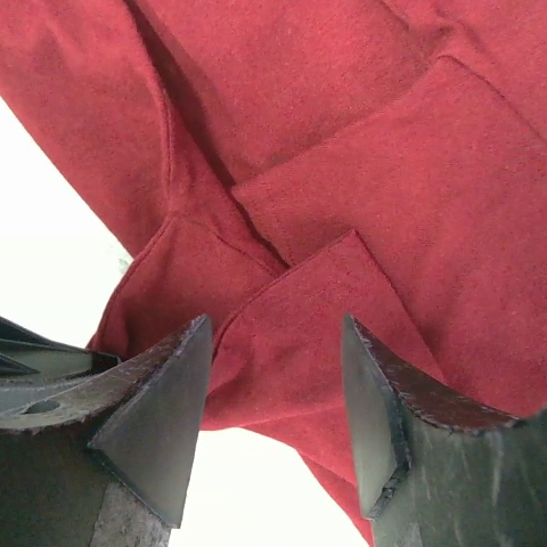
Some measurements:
the red cloth located at x=422, y=168 lateral side = right
depth to the red cloth located at x=422, y=168 (cm) = 16
